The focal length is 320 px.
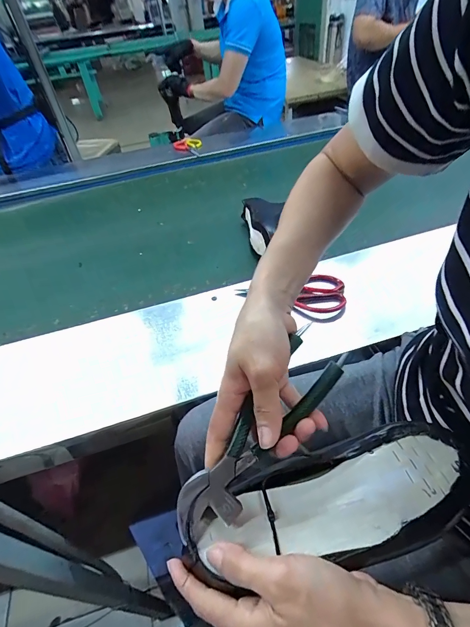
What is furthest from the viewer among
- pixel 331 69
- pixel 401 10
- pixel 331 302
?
pixel 331 69

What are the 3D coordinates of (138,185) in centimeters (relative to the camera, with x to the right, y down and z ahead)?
(-33.4, -44.1, 111.0)

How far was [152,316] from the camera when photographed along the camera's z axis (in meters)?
0.607

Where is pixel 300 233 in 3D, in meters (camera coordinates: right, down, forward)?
(0.065, -0.079, 0.318)

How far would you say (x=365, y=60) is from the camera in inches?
62.98

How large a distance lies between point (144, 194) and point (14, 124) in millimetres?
645

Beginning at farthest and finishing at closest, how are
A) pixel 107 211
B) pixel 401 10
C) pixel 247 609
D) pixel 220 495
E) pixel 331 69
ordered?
1. pixel 331 69
2. pixel 401 10
3. pixel 107 211
4. pixel 220 495
5. pixel 247 609

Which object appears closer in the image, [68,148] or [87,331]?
[87,331]

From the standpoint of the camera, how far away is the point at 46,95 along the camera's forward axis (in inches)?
52.02

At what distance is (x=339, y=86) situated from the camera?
1887 mm

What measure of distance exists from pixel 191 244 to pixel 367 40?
56.66 inches

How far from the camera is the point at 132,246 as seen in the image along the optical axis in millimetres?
862

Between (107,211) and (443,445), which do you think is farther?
(107,211)

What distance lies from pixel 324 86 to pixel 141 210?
1515 mm

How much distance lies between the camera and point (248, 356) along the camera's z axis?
9.69 inches

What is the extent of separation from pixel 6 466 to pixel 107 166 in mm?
1039

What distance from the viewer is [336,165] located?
0.346 metres

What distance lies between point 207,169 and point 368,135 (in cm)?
98.5

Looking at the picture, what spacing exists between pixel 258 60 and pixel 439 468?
1.487 metres

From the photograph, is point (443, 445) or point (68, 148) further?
point (68, 148)

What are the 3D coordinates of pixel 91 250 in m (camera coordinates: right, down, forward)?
(-0.381, -0.166, 0.854)

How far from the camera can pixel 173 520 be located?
84.5 cm

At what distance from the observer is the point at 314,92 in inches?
70.42
